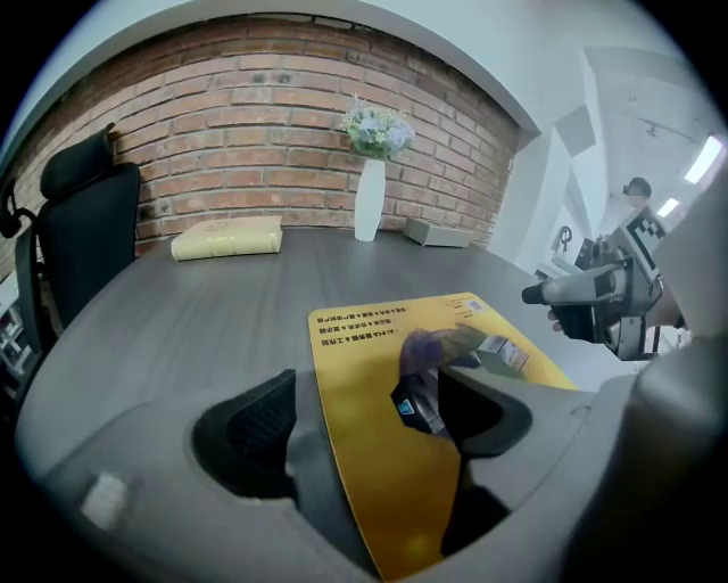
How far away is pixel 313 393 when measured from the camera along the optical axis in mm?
121

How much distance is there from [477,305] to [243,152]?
66.5 cm

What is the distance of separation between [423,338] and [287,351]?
0.145 meters

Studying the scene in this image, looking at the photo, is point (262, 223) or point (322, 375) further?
point (262, 223)

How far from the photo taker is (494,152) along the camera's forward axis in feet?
1.854

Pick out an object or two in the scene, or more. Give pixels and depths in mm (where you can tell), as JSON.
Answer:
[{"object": "flat yellow book", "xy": [228, 239], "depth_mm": 272}, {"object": "black chair", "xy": [85, 239]}]

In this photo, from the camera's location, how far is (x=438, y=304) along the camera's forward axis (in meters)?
0.250

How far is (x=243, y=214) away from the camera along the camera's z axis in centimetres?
42.6

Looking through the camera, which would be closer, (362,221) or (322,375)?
(322,375)

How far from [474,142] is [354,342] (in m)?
0.887

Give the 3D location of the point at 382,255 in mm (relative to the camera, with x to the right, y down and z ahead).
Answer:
(36, -78, 393)

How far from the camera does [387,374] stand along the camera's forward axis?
144 millimetres

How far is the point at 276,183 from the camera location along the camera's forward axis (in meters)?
0.418

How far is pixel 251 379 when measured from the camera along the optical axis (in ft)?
0.388

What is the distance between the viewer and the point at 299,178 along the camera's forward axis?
1.419ft

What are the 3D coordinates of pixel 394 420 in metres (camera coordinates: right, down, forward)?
(0.020, 0.099, 0.110)

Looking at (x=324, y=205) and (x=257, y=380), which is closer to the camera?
(x=257, y=380)

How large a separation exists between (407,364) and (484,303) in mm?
211
